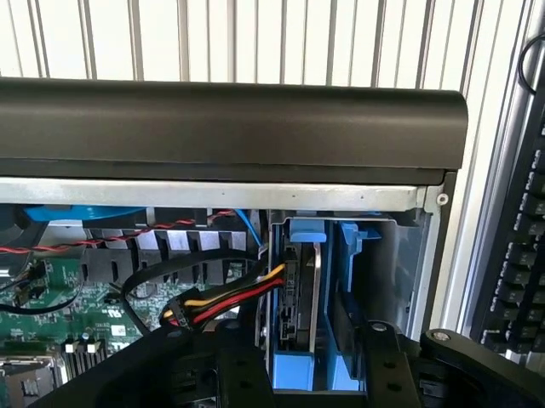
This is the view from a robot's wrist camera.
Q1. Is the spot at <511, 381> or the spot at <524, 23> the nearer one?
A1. the spot at <511, 381>

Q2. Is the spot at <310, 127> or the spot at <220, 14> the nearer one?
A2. the spot at <310, 127>

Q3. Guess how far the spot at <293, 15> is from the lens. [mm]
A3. about 274 mm

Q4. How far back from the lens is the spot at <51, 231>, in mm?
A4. about 313 mm

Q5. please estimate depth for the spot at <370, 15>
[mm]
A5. about 275 mm

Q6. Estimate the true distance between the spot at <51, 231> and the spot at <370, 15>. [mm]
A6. about 344 mm

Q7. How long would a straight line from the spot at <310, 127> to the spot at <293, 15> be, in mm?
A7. about 193 mm

